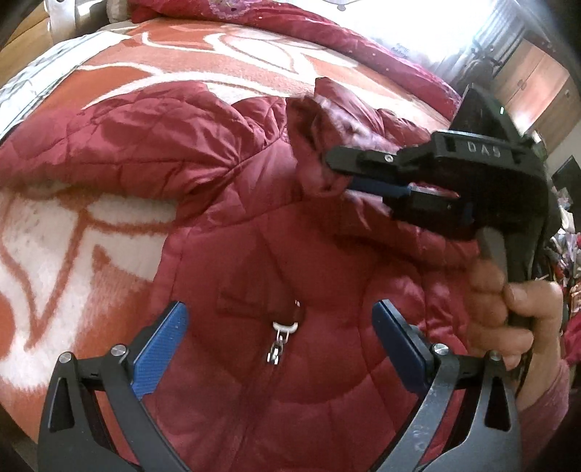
Let me know the depth of the point at 305,204. Report lengths in m. 0.172 metres
How far does the camera sit from the point at 346,290? Report lengths in m. 0.153 metres
From the camera, how far is the point at 130,170? Report lengths in m. 0.147 metres
Where along the depth axis is the point at 397,83, counting from the camera? Report lengths in m. 0.668 metres
Given 0.3 metres, is the point at 309,235 nearer the camera than that? Yes
From the camera's point of view, is the point at 383,131 or the point at 289,418 farther away? The point at 383,131
